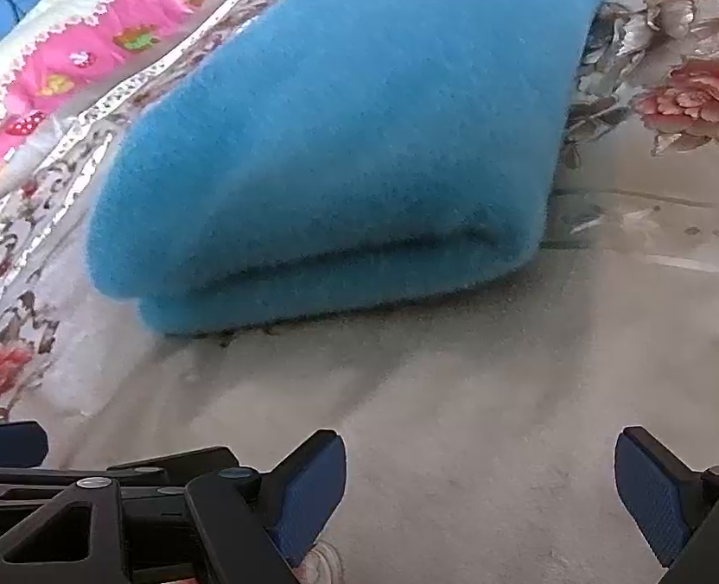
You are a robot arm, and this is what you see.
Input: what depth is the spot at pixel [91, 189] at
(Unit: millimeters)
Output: Approximately 508 millimeters
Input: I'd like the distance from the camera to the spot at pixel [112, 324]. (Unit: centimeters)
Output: Approximately 33.3 centimeters
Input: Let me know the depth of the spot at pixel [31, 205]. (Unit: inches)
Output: Approximately 21.4 inches
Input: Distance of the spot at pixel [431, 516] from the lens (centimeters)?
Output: Approximately 18.0 centimeters
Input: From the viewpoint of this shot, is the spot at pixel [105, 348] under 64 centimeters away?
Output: Yes
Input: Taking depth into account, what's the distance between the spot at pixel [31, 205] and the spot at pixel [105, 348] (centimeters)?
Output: Approximately 30.4 centimeters
